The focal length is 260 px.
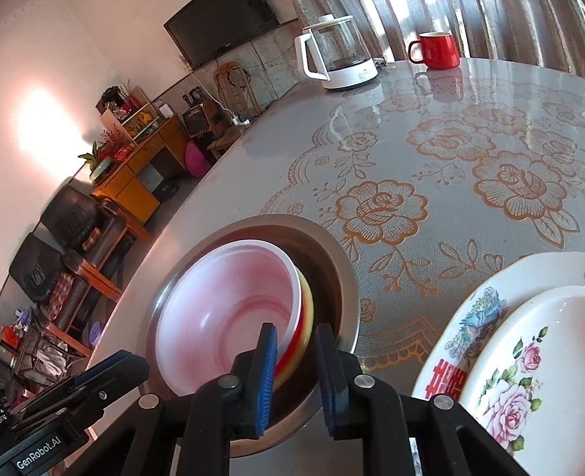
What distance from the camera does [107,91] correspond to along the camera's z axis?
6.848ft

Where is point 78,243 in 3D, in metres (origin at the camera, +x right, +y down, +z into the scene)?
(-2.112, -0.001, 1.961)

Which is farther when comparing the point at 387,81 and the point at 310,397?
the point at 387,81

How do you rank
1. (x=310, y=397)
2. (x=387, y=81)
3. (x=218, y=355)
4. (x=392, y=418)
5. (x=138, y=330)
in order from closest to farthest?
1. (x=392, y=418)
2. (x=310, y=397)
3. (x=218, y=355)
4. (x=138, y=330)
5. (x=387, y=81)

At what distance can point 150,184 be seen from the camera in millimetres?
2732

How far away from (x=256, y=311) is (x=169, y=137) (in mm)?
2900

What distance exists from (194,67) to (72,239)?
6.598 ft

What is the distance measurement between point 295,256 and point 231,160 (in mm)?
359

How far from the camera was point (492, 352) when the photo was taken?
89 millimetres

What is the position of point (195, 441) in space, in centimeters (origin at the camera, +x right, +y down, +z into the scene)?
(-2.5, 5.1, 4.9)

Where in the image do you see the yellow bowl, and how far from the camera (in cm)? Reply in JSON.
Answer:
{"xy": [308, 304], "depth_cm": 13.6}

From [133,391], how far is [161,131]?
2.856 m

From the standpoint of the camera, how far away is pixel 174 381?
141 mm

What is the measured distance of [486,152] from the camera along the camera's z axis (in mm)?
228

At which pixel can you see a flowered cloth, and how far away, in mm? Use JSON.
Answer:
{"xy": [472, 167], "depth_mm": 222}

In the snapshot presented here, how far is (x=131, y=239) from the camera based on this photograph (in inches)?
94.73

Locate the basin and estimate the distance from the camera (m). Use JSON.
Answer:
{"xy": [344, 279], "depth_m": 0.142}

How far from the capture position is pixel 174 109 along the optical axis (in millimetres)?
2448

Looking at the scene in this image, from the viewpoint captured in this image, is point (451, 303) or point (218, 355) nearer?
point (451, 303)

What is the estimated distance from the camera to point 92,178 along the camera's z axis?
2103 mm
